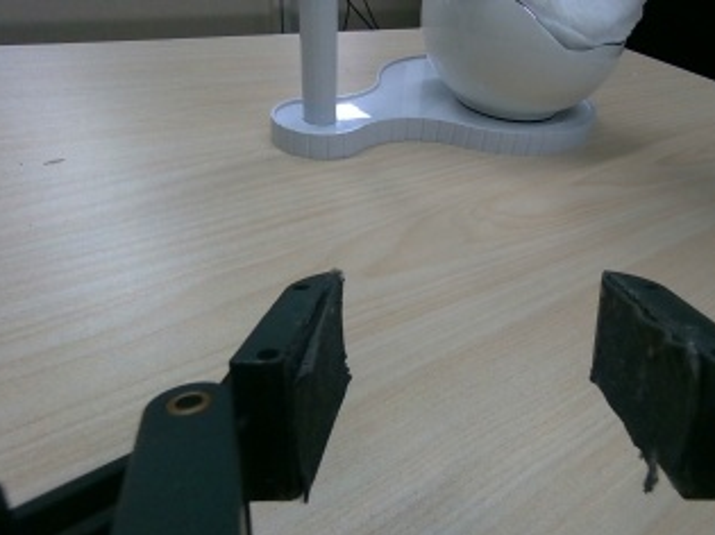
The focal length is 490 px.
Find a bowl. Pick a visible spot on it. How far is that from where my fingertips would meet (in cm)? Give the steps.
Where the fingertips would meet: at (475, 300), depth: about 11.2 cm
Bowl: at (516, 75), depth: about 28.9 cm
Ahead = object depth - fingertip depth = 28.9 - 11.2 = 17.7 cm
Right of the fingertips: about 4.1 cm
Down from the fingertips: about -12.2 cm
Straight-line distance = sqrt(ahead^2 + right^2 + down^2) = sqrt(17.7^2 + 4.1^2 + (-12.2)^2) = 21.9 cm
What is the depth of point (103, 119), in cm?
28.5
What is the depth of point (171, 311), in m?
0.173
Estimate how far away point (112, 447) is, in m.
0.130
